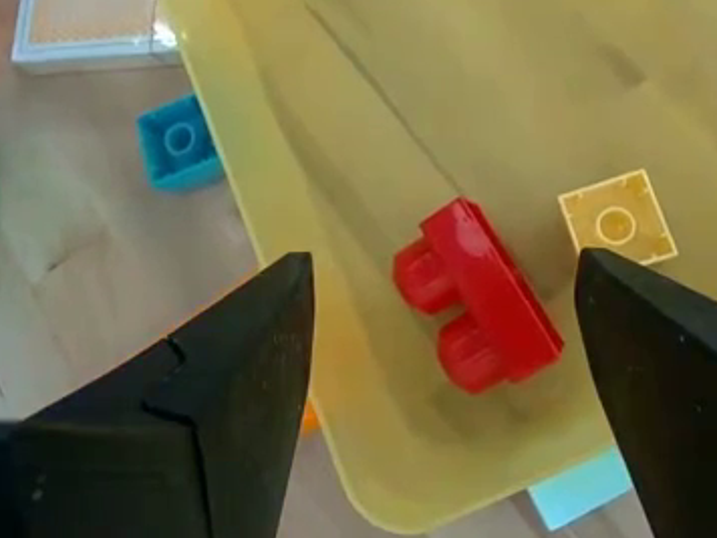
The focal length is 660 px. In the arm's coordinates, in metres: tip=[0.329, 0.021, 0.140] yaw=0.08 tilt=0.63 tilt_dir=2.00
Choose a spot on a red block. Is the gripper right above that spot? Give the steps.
Red block: at (502, 341)
Where the gripper would land: (514, 309)
Gap right in the picture ≈ -0.005 m
Gap up in the picture ≈ -0.010 m
Picture right, in the arm's axes = (cos(yaw), sin(yaw)) = (cos(0.08), sin(0.08)) = (0.997, 0.080)
Picture up, in the arm's axes = (-sin(yaw), cos(yaw)) = (-0.080, 0.997)
Move = gap right * picture right + gap up * picture up = -0.005 * (0.997, 0.080) + (-0.010) * (-0.080, 0.997) = (-0.004, -0.010) m
Target = tip + move = (0.329, 0.021) + (-0.004, -0.010) = (0.325, 0.011) m
Length of the move = sqrt((-0.004)^2 + (-0.010)^2) = 0.011 m
Lined up (within 0.02 m)? 0.011 < 0.02, so yes
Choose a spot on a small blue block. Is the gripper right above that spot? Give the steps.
Small blue block: at (180, 152)
Where the gripper would land: (514, 309)
Gap right in the picture ≈ -0.135 m
Gap up in the picture ≈ 0.066 m
Picture right, in the arm's axes = (cos(yaw), sin(yaw)) = (cos(0.08), sin(0.08)) = (0.997, 0.080)
Picture up, in the arm's axes = (-sin(yaw), cos(yaw)) = (-0.080, 0.997)
Move = gap right * picture right + gap up * picture up = -0.135 * (0.997, 0.080) + 0.066 * (-0.080, 0.997) = (-0.140, 0.055) m
Target = tip + move = (0.329, 0.021) + (-0.140, 0.055) = (0.189, 0.076) m
Length of the move = sqrt((-0.140)^2 + 0.055^2) = 0.150 m
Lined up (within 0.02 m)? 0.150 >= 0.02, so no
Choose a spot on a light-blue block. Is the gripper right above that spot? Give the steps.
Light-blue block: at (595, 482)
Where the gripper would land: (514, 309)
Gap right in the picture ≈ 0.023 m
Gap up in the picture ≈ -0.053 m
Picture right, in the arm's axes = (cos(yaw), sin(yaw)) = (cos(0.08), sin(0.08)) = (0.997, 0.080)
Picture up, in the arm's axes = (-sin(yaw), cos(yaw)) = (-0.080, 0.997)
Move = gap right * picture right + gap up * picture up = 0.023 * (0.997, 0.080) + (-0.053) * (-0.080, 0.997) = (0.027, -0.051) m
Target = tip + move = (0.329, 0.021) + (0.027, -0.051) = (0.356, -0.030) m
Length of the move = sqrt(0.027^2 + (-0.051)^2) = 0.058 m
Lined up (within 0.02 m)? 0.058 >= 0.02, so no
